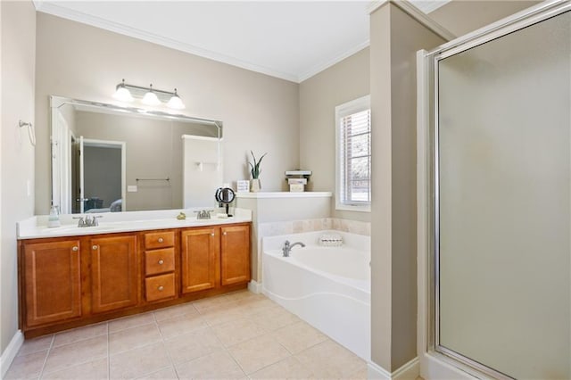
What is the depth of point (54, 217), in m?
2.432
